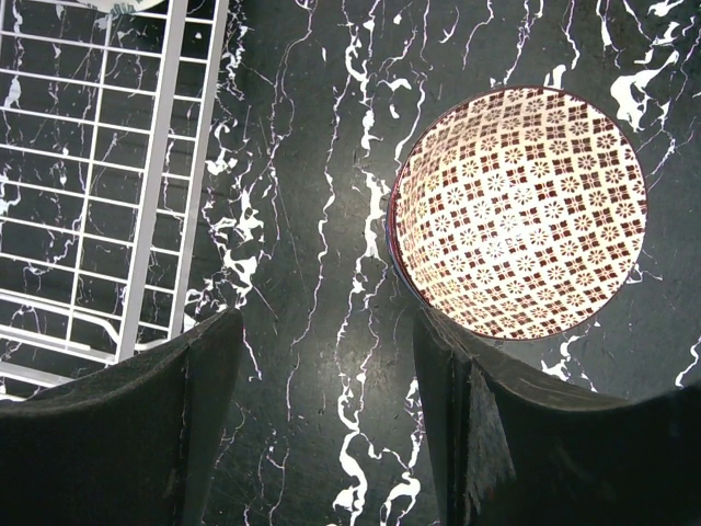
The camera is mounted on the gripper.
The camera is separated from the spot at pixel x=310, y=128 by 33 cm.
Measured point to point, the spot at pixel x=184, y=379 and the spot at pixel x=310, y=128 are 27 cm apart.
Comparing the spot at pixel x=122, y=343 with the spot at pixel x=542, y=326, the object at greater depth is the spot at pixel x=122, y=343.
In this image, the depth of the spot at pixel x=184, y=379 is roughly 9 cm.
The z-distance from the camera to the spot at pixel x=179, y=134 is 34 cm.
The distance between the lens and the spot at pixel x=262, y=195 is 33 cm.
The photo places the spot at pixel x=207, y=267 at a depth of 34 cm.
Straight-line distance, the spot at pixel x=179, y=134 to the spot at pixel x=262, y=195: 8 cm.
